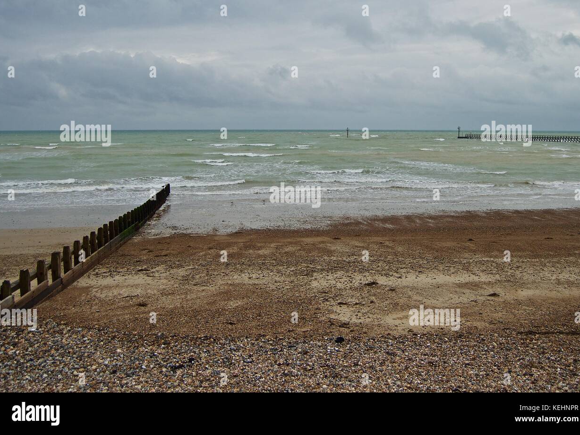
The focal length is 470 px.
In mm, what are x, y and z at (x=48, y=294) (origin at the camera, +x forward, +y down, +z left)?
(9155, 1504, 4679)

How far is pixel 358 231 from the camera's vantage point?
1649 cm

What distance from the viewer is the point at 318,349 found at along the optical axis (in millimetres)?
7062

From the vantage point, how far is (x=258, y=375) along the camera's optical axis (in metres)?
6.28

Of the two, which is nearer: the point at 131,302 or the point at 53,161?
the point at 131,302

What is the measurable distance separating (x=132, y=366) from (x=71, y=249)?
6.02 m

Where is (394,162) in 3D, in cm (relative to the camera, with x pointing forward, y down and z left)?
(5078, -600, -1132)

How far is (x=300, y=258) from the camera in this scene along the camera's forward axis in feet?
41.7

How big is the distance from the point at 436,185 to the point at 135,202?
18908 millimetres

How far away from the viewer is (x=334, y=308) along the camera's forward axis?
29.1 feet

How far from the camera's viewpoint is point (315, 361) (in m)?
6.67

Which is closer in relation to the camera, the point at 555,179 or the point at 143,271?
the point at 143,271

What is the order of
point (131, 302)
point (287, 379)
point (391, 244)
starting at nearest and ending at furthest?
point (287, 379)
point (131, 302)
point (391, 244)

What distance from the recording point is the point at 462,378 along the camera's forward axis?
6.22 m

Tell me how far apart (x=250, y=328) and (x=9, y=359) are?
351 centimetres

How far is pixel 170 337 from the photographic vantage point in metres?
7.47

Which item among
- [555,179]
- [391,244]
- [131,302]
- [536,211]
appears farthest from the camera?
[555,179]

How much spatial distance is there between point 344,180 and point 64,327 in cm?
2791

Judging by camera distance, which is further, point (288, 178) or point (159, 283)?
point (288, 178)

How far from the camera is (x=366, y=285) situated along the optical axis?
10224mm

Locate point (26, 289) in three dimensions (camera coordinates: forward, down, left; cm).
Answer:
(840, 129, 469)

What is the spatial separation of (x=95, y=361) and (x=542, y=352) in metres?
6.54

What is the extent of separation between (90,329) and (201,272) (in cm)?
381
